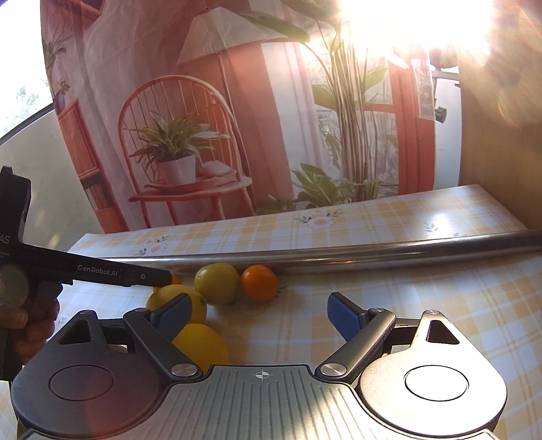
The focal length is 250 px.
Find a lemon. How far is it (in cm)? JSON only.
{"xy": [198, 312], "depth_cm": 21.1}
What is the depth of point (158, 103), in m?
0.597
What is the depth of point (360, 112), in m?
0.497
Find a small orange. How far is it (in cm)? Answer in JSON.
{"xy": [258, 281], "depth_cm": 23.8}
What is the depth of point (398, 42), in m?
0.369
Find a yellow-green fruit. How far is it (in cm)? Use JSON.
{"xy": [217, 281], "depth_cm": 23.8}
